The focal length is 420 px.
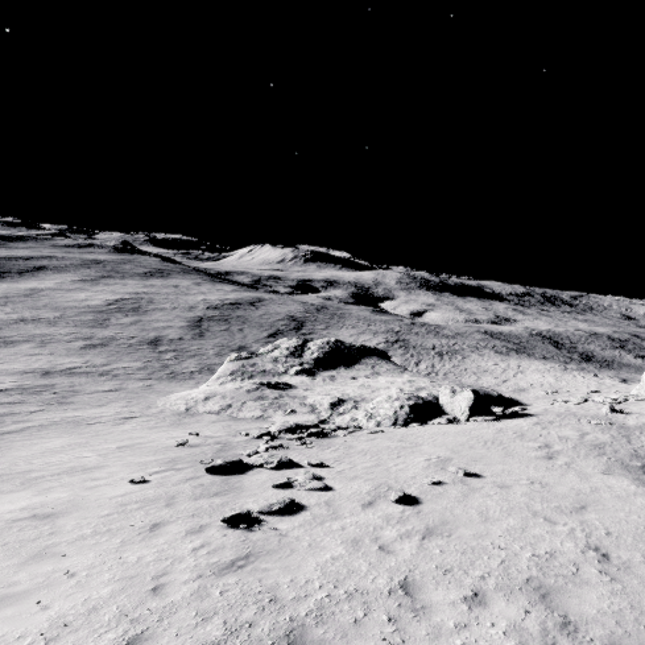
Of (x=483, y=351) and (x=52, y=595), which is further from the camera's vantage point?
(x=483, y=351)

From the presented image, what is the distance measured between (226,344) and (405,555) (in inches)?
2232

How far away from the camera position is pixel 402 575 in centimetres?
725

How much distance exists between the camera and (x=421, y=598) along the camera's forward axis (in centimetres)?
662

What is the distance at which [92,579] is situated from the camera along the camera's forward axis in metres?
7.46

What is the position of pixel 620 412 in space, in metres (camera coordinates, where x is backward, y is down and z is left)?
(-22.06, 4.88, -16.05)

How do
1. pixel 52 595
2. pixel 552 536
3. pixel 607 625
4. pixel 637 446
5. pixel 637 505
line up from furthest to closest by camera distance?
pixel 637 446
pixel 637 505
pixel 552 536
pixel 52 595
pixel 607 625

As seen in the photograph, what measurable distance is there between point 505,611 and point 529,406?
2830cm

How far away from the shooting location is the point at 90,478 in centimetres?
1380

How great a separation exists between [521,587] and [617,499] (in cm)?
577

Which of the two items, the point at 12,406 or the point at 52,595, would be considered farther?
the point at 12,406

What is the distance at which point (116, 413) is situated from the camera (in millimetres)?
26504

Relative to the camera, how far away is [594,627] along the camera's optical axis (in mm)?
5895

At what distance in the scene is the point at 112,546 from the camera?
28.7 feet

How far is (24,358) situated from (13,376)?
9456 millimetres

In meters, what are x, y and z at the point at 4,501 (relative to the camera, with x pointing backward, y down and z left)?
(-11.65, 4.89, 8.57)

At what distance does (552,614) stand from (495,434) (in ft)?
43.9

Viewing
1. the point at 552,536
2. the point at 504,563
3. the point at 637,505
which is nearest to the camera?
the point at 504,563

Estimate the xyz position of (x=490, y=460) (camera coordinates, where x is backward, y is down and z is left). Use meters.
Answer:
(-14.27, 4.81, -5.79)

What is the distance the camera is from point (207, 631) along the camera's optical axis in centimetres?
596

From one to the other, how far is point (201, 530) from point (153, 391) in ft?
94.3

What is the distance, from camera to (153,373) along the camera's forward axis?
4352cm

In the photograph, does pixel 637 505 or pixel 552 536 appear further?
pixel 637 505
